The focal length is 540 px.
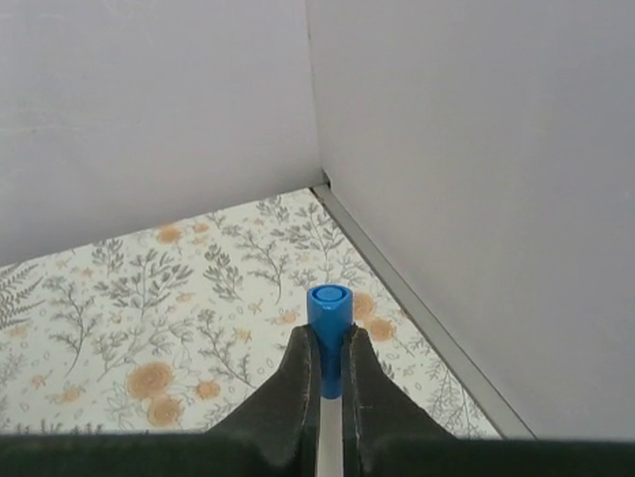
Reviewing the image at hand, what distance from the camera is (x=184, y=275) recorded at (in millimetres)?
586

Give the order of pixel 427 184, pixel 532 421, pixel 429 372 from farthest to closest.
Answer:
1. pixel 427 184
2. pixel 429 372
3. pixel 532 421

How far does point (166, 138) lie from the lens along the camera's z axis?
666 mm

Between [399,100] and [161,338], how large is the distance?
31.8cm

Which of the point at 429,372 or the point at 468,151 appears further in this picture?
the point at 429,372

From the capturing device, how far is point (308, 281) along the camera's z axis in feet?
1.847

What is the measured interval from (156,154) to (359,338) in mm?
593

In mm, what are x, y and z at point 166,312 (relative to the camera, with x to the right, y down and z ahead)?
(-150, 75, 539)

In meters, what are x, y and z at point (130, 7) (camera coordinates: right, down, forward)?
(-0.195, -0.241, 0.580)

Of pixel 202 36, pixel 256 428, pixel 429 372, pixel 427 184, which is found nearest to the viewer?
pixel 256 428

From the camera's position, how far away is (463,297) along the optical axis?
1.561 feet

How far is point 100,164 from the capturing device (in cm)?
65.2

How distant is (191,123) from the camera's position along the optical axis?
66.7 cm

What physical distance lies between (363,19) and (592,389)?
0.393 metres

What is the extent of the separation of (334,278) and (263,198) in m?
0.237

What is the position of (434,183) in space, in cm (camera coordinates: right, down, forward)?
(10.5, -4.9, 48.3)

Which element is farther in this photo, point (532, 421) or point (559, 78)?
point (532, 421)

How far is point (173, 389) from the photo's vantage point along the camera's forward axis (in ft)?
1.507

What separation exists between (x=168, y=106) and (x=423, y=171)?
12.81 inches

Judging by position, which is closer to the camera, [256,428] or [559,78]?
[256,428]

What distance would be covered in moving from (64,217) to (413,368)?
0.467m

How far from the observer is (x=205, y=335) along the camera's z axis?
0.509m

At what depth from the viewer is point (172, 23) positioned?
60.3cm
